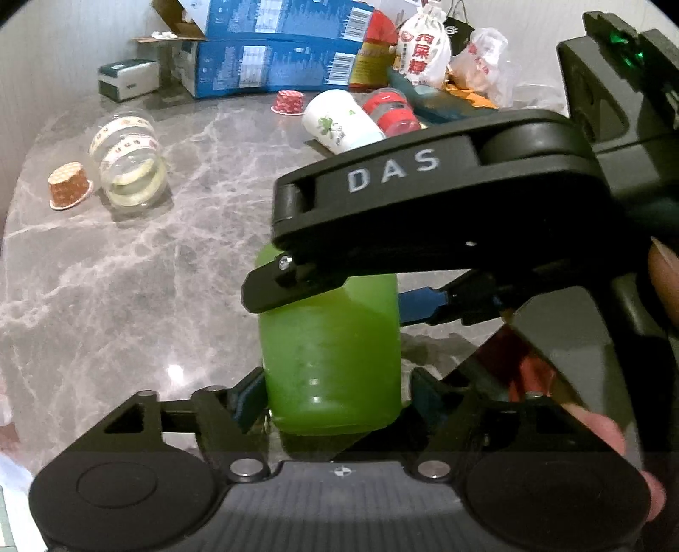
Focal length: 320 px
Query: Give me the range from the camera to the grey marble table near (128, 272). (Unit: cm) Reply in plain English.
Result: The image puts the grey marble table near (128, 272) at a depth of 18.0cm.
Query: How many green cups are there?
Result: There is one green cup.
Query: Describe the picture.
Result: A black gripper is over a grey marble table, with a green cup between its jaws and blue boxes, bags, cups and small wrapped items farther back.
Query: which is deeper point (357, 171) or point (361, 282)
Reply in plain English.
Result: Of point (357, 171) and point (361, 282), the camera is farther from point (361, 282).
Query: In this picture, how far from the camera is the translucent green cup near (335, 357) (cm)? Reply in plain English.
Result: The translucent green cup near (335, 357) sits 11.5cm from the camera.
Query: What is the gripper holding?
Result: It appears to be holding a green cup.
